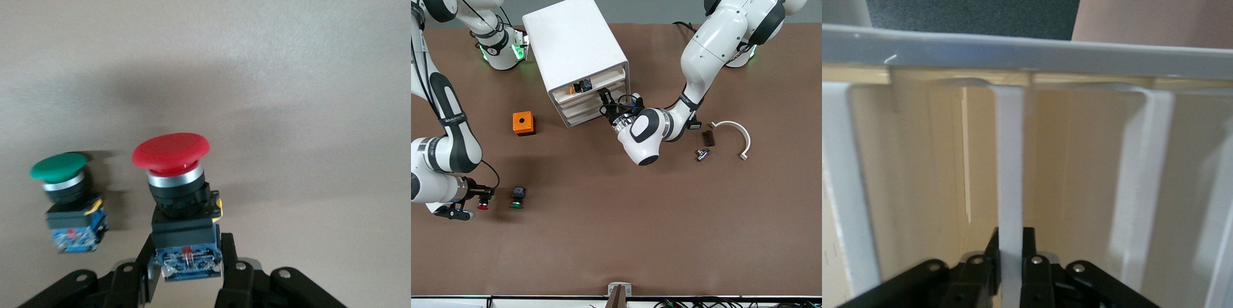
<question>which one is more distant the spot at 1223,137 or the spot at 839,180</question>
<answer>The spot at 1223,137</answer>
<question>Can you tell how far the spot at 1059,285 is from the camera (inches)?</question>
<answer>4.2 inches</answer>
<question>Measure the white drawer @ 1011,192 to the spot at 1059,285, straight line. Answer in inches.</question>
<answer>1.8 inches</answer>
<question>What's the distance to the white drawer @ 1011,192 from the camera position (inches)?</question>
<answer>4.5 inches</answer>
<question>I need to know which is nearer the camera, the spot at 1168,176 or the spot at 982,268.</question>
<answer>The spot at 982,268</answer>
